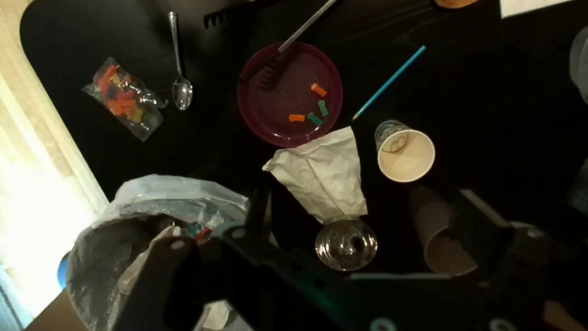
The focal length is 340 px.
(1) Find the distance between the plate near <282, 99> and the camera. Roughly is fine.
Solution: 61 cm.
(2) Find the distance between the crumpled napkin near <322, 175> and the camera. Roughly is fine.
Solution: 66 cm.
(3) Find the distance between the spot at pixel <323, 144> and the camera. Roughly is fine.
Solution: 63 cm.
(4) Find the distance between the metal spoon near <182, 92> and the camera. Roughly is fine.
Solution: 61 cm.
